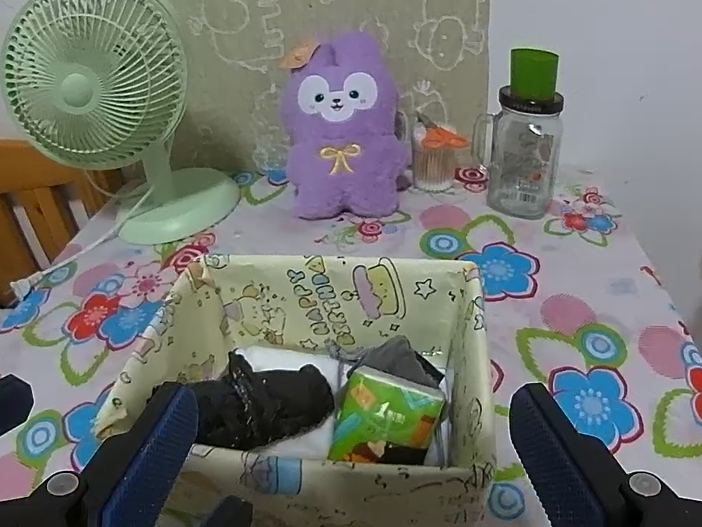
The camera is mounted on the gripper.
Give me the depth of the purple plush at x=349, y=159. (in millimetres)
490 millimetres, roughly.
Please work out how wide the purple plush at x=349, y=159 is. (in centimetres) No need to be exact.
Best guess: 12 centimetres.
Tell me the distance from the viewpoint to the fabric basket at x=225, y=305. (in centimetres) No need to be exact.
I'd estimate 33 centimetres.
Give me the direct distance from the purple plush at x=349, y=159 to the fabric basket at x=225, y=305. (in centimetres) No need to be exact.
Roughly 23 centimetres.
